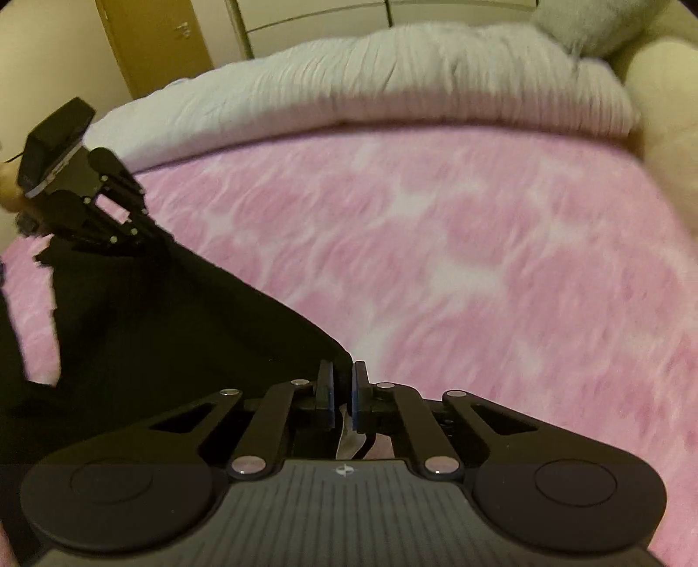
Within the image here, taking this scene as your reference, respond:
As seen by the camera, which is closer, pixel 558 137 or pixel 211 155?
pixel 558 137

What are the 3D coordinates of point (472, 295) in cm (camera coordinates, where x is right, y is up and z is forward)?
(11.4, 0.0, 27.3)

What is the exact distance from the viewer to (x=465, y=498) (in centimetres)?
4.6

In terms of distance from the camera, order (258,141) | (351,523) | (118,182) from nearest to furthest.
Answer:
1. (351,523)
2. (118,182)
3. (258,141)

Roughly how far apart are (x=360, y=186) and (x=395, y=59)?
0.282m

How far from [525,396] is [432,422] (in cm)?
17.8

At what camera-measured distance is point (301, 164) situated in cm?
49.2

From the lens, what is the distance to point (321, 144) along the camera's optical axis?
1.738ft

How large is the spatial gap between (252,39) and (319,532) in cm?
220.5

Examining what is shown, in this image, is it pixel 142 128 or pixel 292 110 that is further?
pixel 142 128

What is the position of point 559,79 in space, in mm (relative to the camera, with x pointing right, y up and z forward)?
(350, 352, 352)

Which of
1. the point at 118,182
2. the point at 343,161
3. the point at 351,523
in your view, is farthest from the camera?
the point at 343,161

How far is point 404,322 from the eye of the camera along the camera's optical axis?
0.893 feet

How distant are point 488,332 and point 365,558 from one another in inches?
9.48

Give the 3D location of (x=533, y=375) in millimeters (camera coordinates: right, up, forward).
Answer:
(144, -60, 212)

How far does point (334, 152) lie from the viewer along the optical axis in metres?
0.496

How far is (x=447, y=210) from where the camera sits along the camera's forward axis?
35.1 centimetres

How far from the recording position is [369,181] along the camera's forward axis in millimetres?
421

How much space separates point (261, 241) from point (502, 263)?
0.274 m

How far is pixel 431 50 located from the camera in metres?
0.436

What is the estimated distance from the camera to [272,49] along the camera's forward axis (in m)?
1.501

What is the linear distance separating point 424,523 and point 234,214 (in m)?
0.458

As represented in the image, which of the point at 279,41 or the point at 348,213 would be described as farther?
the point at 279,41
